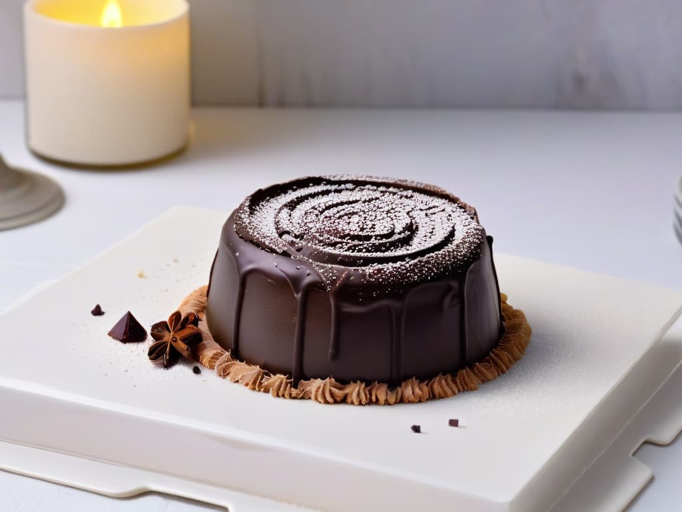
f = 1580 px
The star anise pod located at column 174, row 338 and the chocolate cake located at column 355, row 281 are 3.6in apart.
The estimated width of the star anise pod is 1.2in.
The object referred to as the chocolate cake is roughly 5.1in long.
In real life, the piped frosting base located at column 364, row 390 is about 5.6in long.
